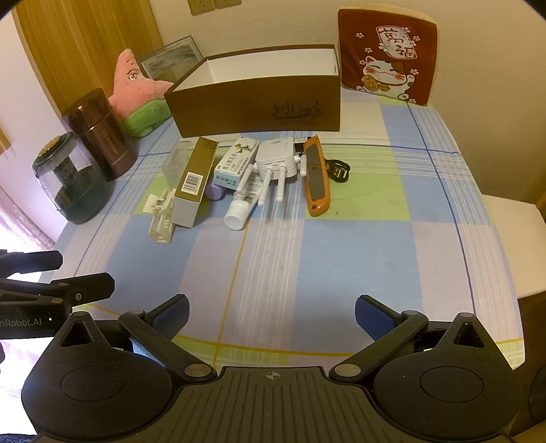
(1) Is the orange utility knife more than 7cm in width? (yes/no)
Solution: No.
(2) The box at (x=279, y=88) from the orange utility knife at (x=317, y=185), distance? Tell me briefly.
Solution: I'd say 19.9cm.
(3) Say the depth of the orange utility knife. Tell me briefly.
Solution: Its depth is about 34.0cm.
(4) From where this photo was taken, how far away is the box at (x=279, y=88)? Tell me briefly.
Solution: Its depth is about 38.9cm.
